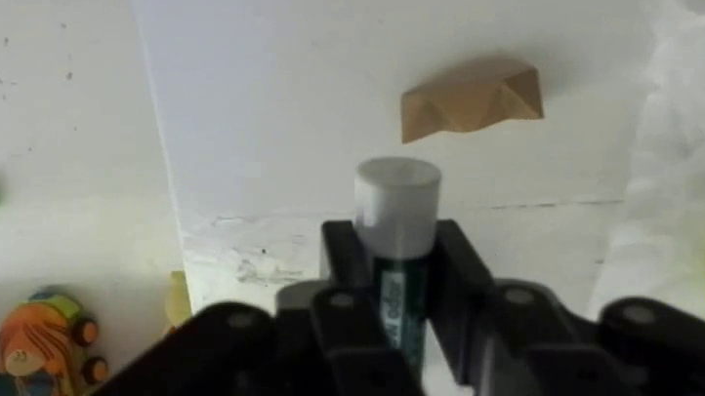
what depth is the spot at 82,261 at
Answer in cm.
roughly 68.1 cm
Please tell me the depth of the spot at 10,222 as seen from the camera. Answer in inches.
roughly 27.1 in
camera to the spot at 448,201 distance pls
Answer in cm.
roughly 36.4 cm
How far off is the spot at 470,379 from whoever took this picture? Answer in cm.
roughly 14.5 cm
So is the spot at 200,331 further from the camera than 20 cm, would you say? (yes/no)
no
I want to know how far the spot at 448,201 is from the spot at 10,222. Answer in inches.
roughly 20.0 in
